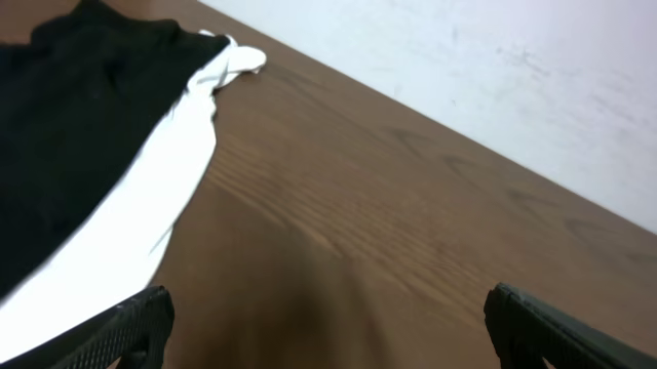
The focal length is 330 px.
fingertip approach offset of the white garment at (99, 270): 0.11 m.
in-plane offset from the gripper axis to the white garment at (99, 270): Left 0.16 m / down 0.08 m.
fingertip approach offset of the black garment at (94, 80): 0.27 m.
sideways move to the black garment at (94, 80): Left 0.23 m.
